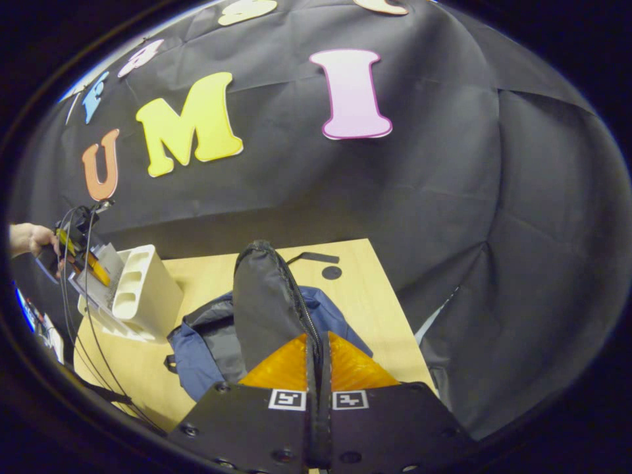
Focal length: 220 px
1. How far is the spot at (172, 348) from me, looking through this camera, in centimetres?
37.9 centimetres.
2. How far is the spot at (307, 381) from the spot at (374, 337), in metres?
0.416 metres.
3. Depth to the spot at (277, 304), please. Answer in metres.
0.166 metres.
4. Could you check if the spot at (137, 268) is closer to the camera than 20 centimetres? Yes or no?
No.
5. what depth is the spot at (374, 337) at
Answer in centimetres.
42.5 centimetres.
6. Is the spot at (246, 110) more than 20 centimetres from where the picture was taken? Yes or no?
Yes.
